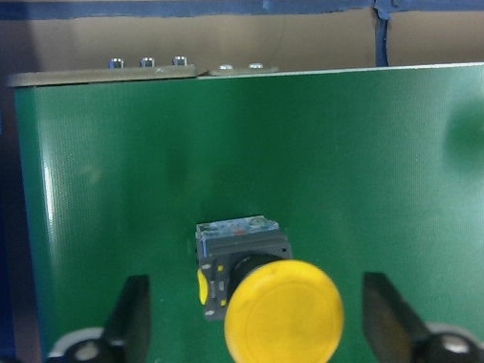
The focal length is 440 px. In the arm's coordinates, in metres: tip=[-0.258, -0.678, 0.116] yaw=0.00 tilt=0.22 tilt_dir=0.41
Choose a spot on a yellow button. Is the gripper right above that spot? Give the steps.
Yellow button: at (284, 315)
Where the gripper would land: (254, 294)
Error right in the picture ≈ 0.004 m
Error up in the picture ≈ 0.000 m
Picture right, in the arm's axes = (cos(yaw), sin(yaw)) = (cos(0.00), sin(0.00)) = (1.000, 0.000)
Picture up, in the arm's axes = (-sin(yaw), cos(yaw)) = (0.000, 1.000)
Move = error right × picture right + error up × picture up = 0.004 × (1.000, 0.000) + 0.000 × (0.000, 1.000) = (0.004, 0.000) m
New position = tip + move = (-0.258, -0.678) + (0.004, 0.000) = (-0.254, -0.678) m
Distance to move = √(0.004² + 0.000²) = 0.004 m
Lined up (within 0.02 m)? 0.004 < 0.02, so yes
